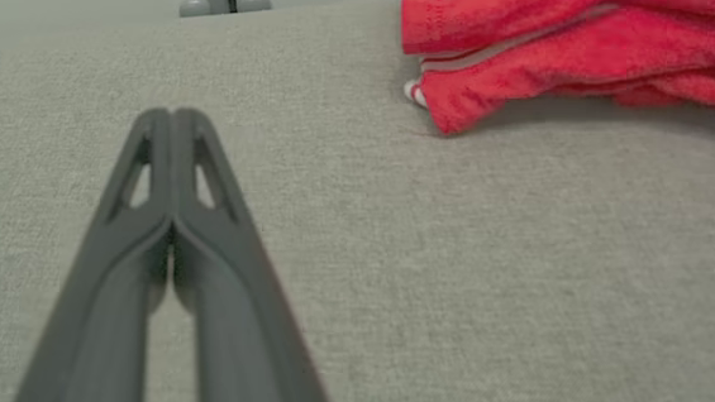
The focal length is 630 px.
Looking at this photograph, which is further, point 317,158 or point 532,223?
point 317,158

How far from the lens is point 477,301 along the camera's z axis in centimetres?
24.4

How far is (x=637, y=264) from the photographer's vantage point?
25.9 centimetres

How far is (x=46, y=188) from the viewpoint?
0.911 feet

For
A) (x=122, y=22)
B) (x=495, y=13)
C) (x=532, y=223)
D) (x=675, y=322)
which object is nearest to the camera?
(x=675, y=322)

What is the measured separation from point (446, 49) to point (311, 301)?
143mm

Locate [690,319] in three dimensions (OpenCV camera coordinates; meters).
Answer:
(0.105, 0.036, 0.245)

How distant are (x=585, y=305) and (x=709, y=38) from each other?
12.8 cm

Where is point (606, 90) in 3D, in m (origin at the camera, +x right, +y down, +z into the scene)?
(0.107, -0.051, 0.309)

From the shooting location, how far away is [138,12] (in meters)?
0.704

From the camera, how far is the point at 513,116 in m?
0.319

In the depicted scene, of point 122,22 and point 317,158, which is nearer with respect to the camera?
point 317,158

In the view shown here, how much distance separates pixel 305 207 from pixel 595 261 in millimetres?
106

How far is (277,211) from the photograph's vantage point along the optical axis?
0.270 metres

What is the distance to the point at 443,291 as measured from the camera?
246 millimetres

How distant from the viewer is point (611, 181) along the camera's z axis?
0.289 metres

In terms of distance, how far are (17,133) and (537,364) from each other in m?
0.269

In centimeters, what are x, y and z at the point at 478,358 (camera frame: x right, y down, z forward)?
(3.7, 5.0, 22.9)

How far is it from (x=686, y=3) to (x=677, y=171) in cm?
6.9

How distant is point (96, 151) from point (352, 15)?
0.663 ft

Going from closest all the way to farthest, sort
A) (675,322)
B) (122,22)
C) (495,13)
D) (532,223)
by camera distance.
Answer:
(675,322) → (532,223) → (495,13) → (122,22)

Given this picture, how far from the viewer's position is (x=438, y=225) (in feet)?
0.879
